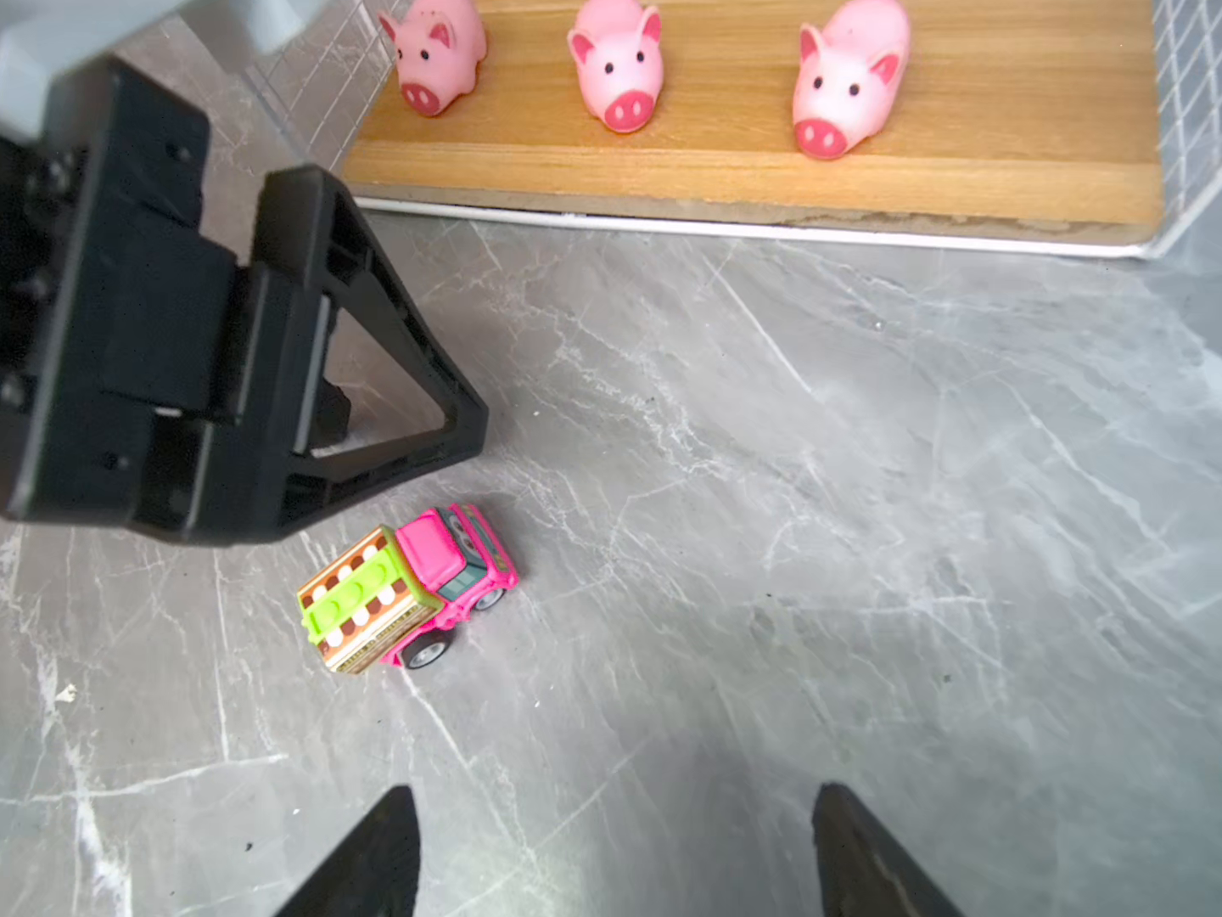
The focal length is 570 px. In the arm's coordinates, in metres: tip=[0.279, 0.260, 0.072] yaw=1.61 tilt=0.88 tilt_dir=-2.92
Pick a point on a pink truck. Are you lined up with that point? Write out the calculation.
Pink truck: pixel (406, 593)
Going straight down, the gripper lands at: (659, 785)
Offset right in the image ~ -0.058 m
Offset up in the image ~ 0.043 m
Image right, in the arm's axes = (cos(yaw), sin(yaw)) = (cos(1.61), sin(1.61)) = (-0.039, 0.999)
Image up, in the arm's axes = (-sin(yaw), cos(yaw)) = (-0.999, -0.039)
Move = offset right * image right + offset up * image up = -0.058 * (-0.039, 0.999) + 0.043 * (-0.999, -0.039) = (-0.041, -0.060) m
Goal = tip + move = (0.279, 0.260) + (-0.041, -0.060) = (0.238, 0.200) m
Distance to move = sqrt((-0.041)**2 + (-0.060)**2) = 0.073 m
Lined up (within 0.02 m)? 0.073 >= 0.02, so no
